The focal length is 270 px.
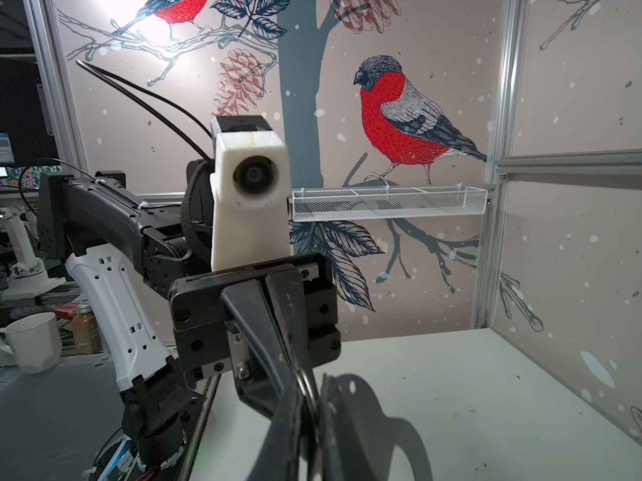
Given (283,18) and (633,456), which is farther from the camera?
(283,18)

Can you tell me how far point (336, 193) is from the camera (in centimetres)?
66.6

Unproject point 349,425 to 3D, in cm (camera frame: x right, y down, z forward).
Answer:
(0.7, 4.5, 7.2)

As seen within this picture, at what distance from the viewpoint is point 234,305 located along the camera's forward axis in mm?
137

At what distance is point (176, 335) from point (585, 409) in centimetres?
71.2

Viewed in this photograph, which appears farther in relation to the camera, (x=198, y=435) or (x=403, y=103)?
(x=403, y=103)

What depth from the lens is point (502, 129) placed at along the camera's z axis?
0.691 m

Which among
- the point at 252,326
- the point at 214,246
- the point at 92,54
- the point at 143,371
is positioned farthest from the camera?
the point at 92,54

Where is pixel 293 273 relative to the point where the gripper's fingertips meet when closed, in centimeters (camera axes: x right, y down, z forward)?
(-1.2, -3.1, 6.3)

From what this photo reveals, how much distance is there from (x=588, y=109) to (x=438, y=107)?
0.278 meters

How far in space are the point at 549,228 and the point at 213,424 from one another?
0.793m

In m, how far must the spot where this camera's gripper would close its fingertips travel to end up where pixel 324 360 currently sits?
0.093

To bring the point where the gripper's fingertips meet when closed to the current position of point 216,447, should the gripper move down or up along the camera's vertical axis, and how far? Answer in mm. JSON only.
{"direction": "down", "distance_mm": 275}

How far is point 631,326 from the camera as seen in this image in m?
0.488

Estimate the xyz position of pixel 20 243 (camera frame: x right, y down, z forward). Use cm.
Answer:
(-113.5, 0.9, 98.3)

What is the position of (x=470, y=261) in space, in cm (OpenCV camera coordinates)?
(42.7, 5.7, 79.1)

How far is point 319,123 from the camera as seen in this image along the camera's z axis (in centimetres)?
66.4

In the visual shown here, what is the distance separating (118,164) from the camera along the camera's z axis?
2.053ft

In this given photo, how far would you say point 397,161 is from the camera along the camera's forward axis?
706 mm

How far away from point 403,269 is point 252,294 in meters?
0.687

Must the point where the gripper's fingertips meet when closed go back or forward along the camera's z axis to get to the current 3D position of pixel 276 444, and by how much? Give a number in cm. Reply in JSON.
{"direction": "back", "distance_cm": 3.0}

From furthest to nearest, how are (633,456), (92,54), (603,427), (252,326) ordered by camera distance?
(92,54) > (603,427) > (633,456) > (252,326)

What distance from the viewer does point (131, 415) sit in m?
0.363

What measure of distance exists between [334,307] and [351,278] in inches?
22.89

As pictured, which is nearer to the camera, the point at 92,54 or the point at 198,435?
the point at 198,435

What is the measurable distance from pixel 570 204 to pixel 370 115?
18.11 inches

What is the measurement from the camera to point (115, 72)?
58.6 centimetres
